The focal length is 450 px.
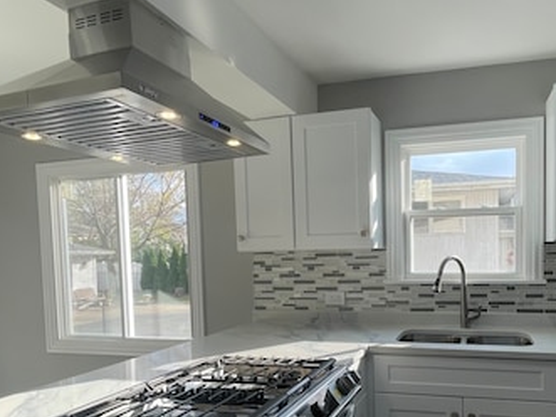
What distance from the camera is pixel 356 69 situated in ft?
9.02

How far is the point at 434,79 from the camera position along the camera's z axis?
2.72 m

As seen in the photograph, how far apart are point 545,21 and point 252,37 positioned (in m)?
1.38

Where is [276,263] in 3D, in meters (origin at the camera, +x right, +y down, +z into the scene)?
(0.01, 0.37, 2.99)

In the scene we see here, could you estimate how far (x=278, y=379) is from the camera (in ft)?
4.83

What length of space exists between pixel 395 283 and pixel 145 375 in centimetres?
154

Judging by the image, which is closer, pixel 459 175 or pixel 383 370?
pixel 383 370

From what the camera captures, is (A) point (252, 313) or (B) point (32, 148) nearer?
(A) point (252, 313)

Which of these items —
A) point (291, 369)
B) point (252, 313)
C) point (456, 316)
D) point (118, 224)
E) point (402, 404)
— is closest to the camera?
point (291, 369)

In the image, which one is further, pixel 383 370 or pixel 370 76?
pixel 370 76

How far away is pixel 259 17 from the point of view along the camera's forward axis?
7.28 ft

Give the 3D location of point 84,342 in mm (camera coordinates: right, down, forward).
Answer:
(-1412, 1031, 3584)

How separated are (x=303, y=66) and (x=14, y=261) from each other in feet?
8.98

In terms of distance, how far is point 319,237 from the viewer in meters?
2.57

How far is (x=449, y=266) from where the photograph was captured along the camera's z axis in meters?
2.60

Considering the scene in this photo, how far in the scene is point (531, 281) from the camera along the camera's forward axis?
2.33m

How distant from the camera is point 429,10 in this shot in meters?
2.06

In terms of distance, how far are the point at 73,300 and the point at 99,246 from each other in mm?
474

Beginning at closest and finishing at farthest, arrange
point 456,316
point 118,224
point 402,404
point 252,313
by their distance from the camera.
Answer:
point 402,404 < point 456,316 < point 252,313 < point 118,224

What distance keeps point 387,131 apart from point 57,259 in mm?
2651

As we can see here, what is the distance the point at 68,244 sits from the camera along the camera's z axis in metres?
3.77

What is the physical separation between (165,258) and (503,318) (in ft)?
7.65

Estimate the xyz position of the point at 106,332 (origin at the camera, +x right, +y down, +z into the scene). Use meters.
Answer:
(-1.26, 0.96, 3.59)
